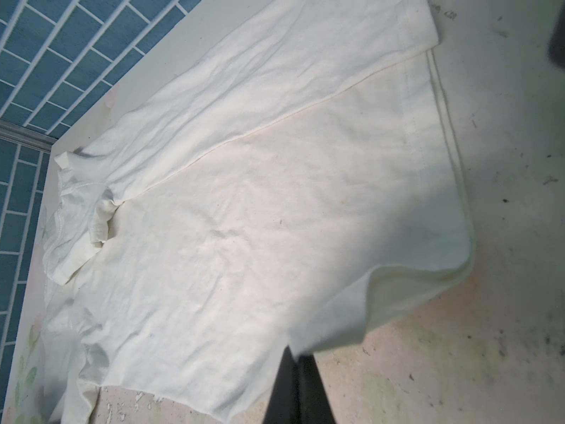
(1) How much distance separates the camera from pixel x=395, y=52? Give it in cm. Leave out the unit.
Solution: 18.0
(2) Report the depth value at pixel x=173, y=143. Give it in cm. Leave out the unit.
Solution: 31.2
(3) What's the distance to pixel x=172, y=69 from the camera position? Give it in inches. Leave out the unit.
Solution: 14.7
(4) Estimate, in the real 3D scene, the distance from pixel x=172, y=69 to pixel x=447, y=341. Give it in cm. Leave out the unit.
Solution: 44.6
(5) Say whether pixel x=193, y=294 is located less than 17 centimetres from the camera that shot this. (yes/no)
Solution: No.
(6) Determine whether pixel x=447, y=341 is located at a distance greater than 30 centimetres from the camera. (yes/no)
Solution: No.
